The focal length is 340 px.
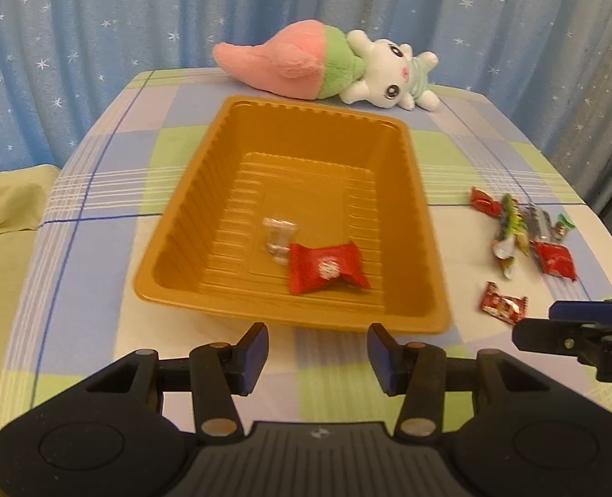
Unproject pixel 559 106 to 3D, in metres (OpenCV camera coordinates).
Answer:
(0.728, -0.412, 0.712)

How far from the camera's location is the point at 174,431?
5.8cm

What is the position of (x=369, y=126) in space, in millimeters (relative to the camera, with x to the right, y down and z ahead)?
(72, -140, 369)

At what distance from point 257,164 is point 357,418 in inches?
11.42

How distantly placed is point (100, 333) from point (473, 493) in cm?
27.8

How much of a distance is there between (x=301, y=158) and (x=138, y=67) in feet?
1.703

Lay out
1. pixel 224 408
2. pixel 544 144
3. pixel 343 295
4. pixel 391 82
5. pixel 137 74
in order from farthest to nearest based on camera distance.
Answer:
pixel 544 144, pixel 137 74, pixel 391 82, pixel 343 295, pixel 224 408

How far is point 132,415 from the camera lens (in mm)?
60

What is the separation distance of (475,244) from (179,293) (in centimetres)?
30.6

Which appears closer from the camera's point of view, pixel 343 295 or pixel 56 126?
pixel 343 295

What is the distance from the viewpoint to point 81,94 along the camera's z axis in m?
0.626

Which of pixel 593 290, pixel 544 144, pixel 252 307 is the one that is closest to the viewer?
pixel 252 307

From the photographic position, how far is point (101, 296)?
0.257 m

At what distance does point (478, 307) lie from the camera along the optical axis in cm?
29.2

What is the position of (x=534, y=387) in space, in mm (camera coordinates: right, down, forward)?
(57, 35, 65)

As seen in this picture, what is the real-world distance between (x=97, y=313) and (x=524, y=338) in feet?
1.022

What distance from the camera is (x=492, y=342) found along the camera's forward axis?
0.880 feet

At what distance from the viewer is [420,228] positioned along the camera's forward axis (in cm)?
26.3

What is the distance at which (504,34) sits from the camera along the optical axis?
25.81 inches

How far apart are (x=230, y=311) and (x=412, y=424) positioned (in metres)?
0.155

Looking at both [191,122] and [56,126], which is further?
[56,126]

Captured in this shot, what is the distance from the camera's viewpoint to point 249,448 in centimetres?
5.4

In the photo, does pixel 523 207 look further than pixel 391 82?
No
